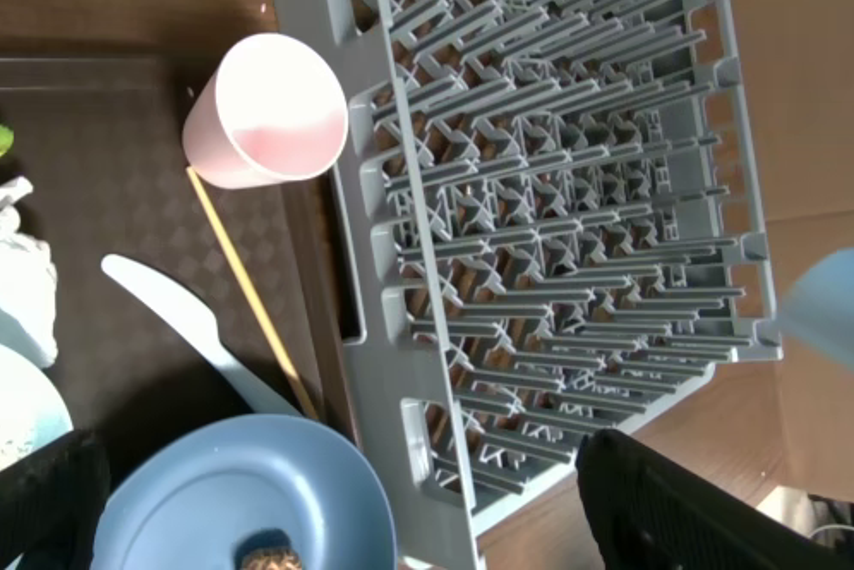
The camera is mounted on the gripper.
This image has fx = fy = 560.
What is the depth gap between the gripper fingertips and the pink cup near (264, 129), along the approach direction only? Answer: about 10.3in
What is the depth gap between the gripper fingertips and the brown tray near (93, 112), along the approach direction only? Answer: about 9.5in
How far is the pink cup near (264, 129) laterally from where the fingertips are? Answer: 1.9in to the left
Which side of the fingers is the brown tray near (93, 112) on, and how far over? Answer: 5.5in to the left
